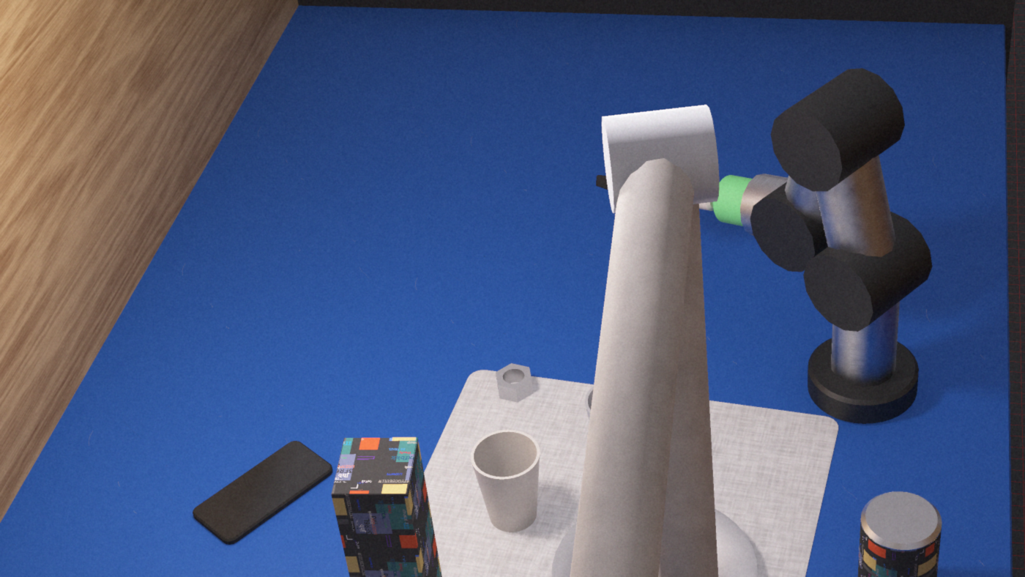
Operator: From where this photo was taken, how far away is the cup at (508, 477)? Reply in plain English.
Robot: Measured from the camera, the cup at (508, 477) is 1.74 m away.
Operator: Need the farther of the phone at (262, 492) and point (502, 91) from the camera. Reply in plain English.
Robot: As for the phone at (262, 492) and point (502, 91), the farther away is point (502, 91).
Operator: So how far is point (416, 559) from the nut at (516, 388)? Reply in plain English.
Robot: The distance from point (416, 559) to the nut at (516, 388) is 0.38 m.
Operator: How far off is the nut at (516, 388) from whoever took this picture? Reply in plain English.
Robot: The camera is separated from the nut at (516, 388) by 1.94 m.
Operator: From this vantage point, how far off is point (444, 308)? Reply in plain English.
Robot: The distance from the camera to point (444, 308) is 2.09 m.
Operator: Next, the distance between the phone at (262, 492) and the cup at (508, 477). Reply in plain English.
Robot: Measured in 3D, the distance from the phone at (262, 492) to the cup at (508, 477) is 0.30 m.
Operator: For point (818, 395) and point (669, 507), whose distance to the camera is larger? Reply in plain English.
Robot: Of point (818, 395) and point (669, 507), the more remote from the camera is point (818, 395).
Operator: Could you figure out which of point (690, 130) and point (416, 559) is farther away? Reply in plain English.
Robot: Of point (690, 130) and point (416, 559), the more distant from the viewpoint is point (416, 559).
